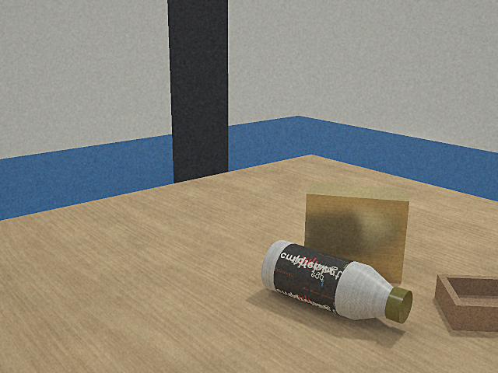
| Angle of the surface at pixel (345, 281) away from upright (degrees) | 40 |
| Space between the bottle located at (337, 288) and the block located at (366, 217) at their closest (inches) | 0.7 |
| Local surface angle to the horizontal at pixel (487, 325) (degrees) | 90 |
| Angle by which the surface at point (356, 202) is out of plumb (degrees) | 0 |
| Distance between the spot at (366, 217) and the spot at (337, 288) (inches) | 4.1 |
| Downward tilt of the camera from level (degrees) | 17 |
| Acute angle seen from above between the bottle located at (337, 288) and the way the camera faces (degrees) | 52 |
